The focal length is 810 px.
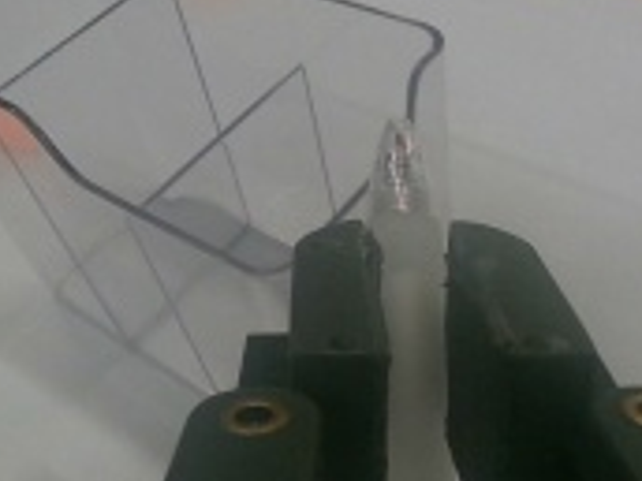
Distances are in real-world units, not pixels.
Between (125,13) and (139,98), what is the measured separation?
0.025 m

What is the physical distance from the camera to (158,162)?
0.240m

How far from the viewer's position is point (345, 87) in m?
0.194

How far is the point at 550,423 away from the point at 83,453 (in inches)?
7.22

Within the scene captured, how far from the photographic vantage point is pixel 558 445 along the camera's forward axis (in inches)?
3.00

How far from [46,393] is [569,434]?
8.00 inches

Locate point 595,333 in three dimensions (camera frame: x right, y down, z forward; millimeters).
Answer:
(79, 27, 230)

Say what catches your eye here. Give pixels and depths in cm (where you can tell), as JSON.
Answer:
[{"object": "slim translucent pen", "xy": [412, 315]}, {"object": "organizer", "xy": [158, 132], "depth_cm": 23.3}]

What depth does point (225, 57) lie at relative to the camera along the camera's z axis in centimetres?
21.7

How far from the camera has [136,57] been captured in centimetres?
21.4

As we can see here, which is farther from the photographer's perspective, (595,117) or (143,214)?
(595,117)

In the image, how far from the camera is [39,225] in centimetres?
21.8

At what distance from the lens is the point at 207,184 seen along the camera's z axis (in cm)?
19.1

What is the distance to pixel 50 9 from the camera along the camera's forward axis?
230 mm

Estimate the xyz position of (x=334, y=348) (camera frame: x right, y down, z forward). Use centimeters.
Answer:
(0.1, 1.1, 7.9)

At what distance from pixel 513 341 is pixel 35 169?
0.138 m

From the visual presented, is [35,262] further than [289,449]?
Yes

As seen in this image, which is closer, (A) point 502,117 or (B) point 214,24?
(B) point 214,24
